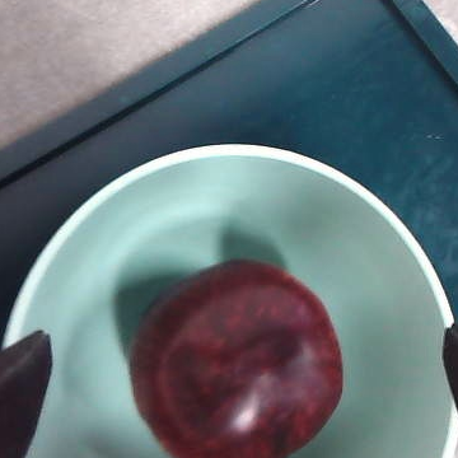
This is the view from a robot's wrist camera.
If this photo were flipped left to right, which half would the part of the pale green bowl at (368, 267) appear in, right or left? Answer: left
If the camera wanted to lean toward the pale green bowl at (368, 267), which way would it lean, right or left? Answer: right
